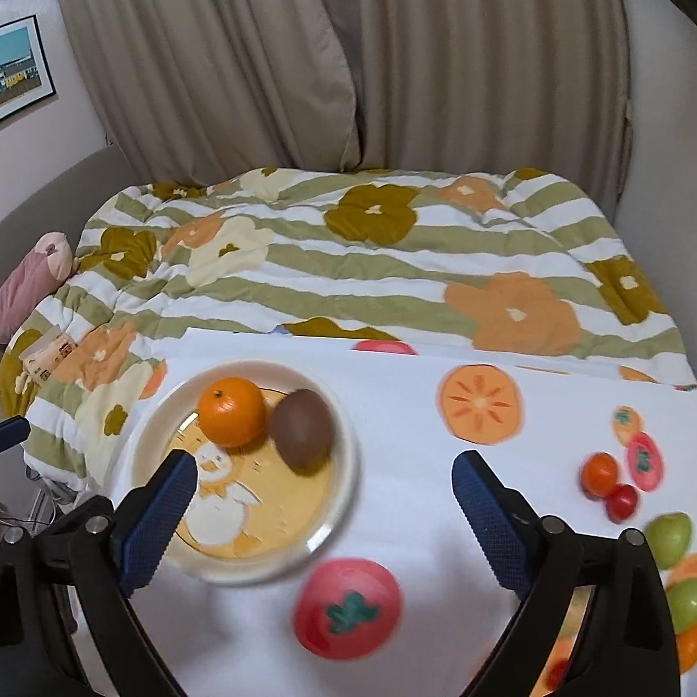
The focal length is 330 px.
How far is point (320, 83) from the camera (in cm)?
75.0
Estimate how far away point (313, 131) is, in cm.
92.6
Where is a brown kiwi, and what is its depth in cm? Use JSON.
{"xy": [303, 430], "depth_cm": 24.6}
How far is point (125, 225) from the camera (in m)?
0.962
